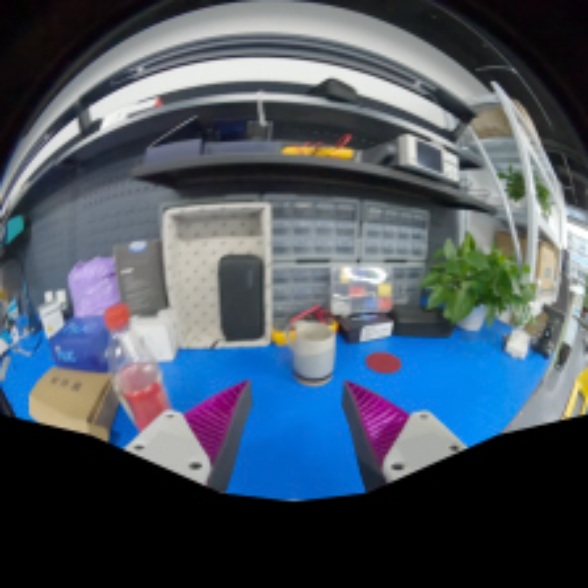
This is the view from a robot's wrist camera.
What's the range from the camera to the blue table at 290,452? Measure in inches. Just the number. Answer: 10.7
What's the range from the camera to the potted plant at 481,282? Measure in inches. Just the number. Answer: 19.8
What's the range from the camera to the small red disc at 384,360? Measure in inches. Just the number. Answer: 19.7
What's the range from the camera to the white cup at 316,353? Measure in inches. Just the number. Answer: 15.9
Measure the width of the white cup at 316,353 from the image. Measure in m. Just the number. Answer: 0.079
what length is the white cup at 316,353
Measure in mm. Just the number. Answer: 121
